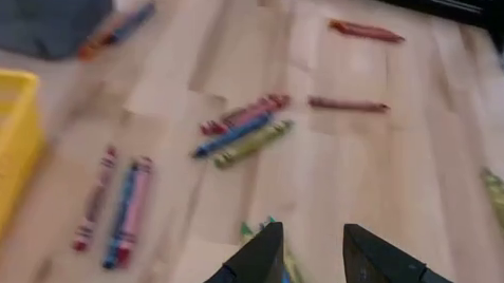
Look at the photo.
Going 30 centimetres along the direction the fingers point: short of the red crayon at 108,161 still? no
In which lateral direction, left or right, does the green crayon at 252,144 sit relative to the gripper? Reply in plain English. From what I can see, left.
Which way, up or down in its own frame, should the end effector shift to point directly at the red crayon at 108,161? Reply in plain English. In the gripper's own frame, pointing straight at the red crayon at 108,161 requires the gripper to move down.
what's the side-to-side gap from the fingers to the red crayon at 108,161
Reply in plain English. 15.3 centimetres to the left or so.
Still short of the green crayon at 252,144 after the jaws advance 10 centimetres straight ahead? yes
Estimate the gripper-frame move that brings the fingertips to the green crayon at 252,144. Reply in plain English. It's 4.0 centimetres to the left, 2.3 centimetres down and 21.1 centimetres forward in the gripper's frame.
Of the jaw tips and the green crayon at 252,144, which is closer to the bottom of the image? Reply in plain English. The jaw tips are closer to the bottom edge than the green crayon at 252,144.
